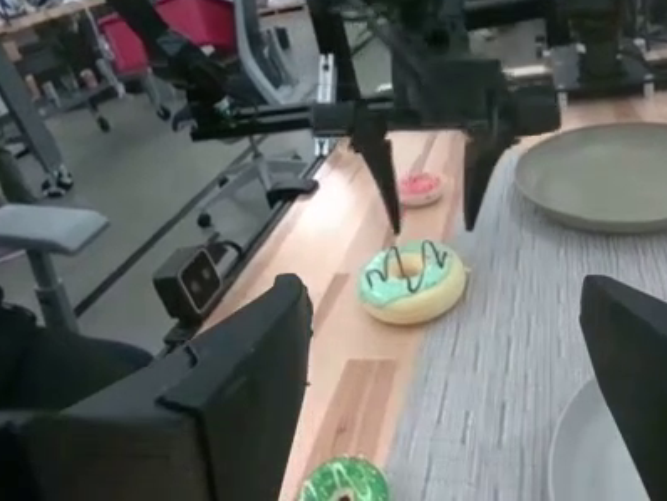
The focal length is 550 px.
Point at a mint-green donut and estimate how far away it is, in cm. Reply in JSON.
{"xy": [384, 289], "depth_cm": 40.1}
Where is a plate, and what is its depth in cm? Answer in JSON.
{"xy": [637, 176], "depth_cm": 51.1}
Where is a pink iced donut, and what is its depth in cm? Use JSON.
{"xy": [418, 185], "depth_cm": 56.5}
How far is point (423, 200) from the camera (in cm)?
54.9
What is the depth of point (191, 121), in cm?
88.5
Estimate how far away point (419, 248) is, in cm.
43.5
